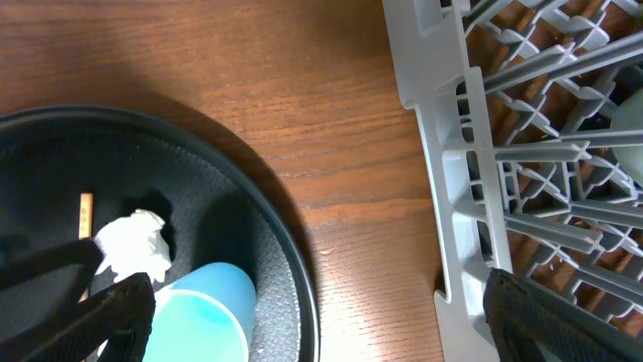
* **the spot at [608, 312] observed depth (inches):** 10
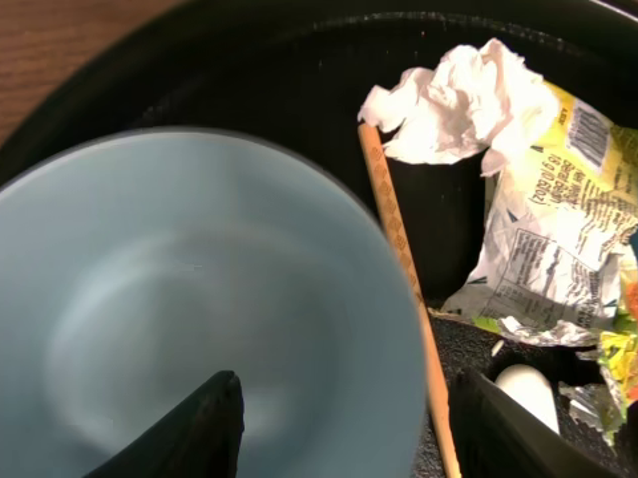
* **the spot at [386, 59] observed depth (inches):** 7
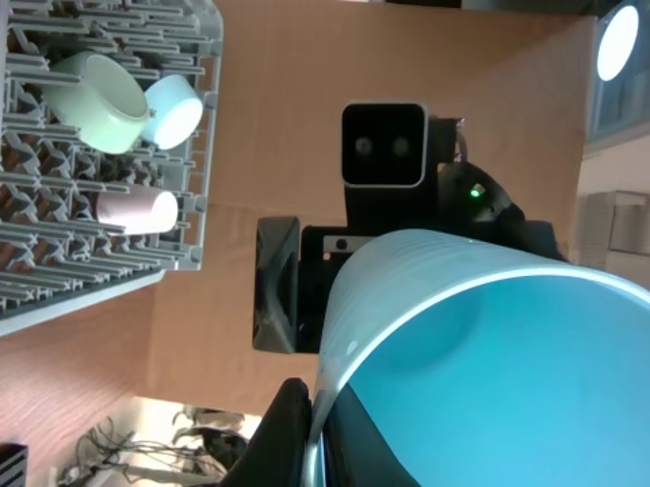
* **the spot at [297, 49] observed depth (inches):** 32
